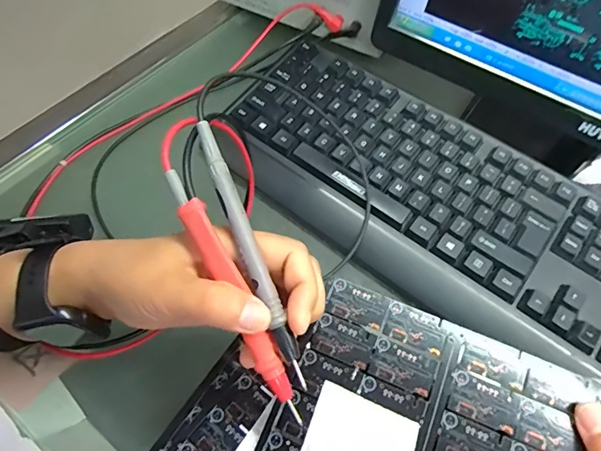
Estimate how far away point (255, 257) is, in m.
0.213
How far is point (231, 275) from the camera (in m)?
0.210
